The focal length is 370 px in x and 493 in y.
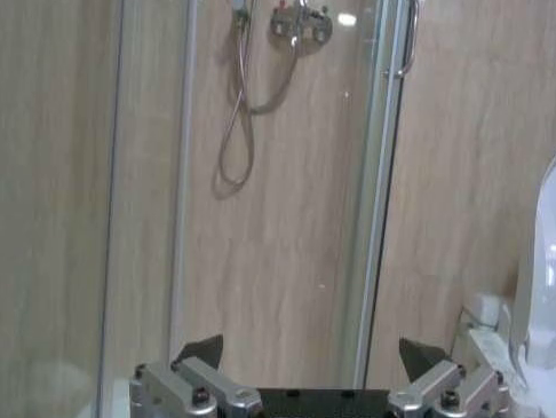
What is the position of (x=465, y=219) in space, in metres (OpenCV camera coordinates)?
(0.688, 0.029, 1.322)

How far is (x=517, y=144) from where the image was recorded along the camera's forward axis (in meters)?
1.317

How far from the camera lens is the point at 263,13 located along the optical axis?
132.8 cm

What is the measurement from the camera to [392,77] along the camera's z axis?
0.904 metres

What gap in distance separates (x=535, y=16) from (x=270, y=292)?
1214mm

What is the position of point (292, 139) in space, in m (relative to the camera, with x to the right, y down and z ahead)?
(0.056, -0.187, 1.336)

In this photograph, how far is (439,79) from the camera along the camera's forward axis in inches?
51.88

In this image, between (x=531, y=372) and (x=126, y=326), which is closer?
(x=126, y=326)

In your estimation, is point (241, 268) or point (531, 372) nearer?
point (531, 372)

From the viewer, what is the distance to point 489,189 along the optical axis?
4.331 ft

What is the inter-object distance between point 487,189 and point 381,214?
630mm

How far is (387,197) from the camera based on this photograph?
3.115 ft

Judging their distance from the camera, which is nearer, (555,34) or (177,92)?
(177,92)

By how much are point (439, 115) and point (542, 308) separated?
1.914ft

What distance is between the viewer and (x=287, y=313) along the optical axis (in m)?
1.358

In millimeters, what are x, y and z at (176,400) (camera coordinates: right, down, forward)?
(-36, 52, 134)

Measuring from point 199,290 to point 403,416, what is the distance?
1309 mm

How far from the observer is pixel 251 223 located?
4.444 ft

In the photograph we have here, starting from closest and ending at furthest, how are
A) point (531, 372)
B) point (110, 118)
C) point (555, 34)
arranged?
point (110, 118) < point (531, 372) < point (555, 34)

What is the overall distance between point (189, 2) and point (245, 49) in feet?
2.638

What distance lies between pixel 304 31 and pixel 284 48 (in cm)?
8.5

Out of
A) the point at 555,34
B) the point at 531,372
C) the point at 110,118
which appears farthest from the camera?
the point at 555,34

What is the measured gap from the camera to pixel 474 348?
3.505ft
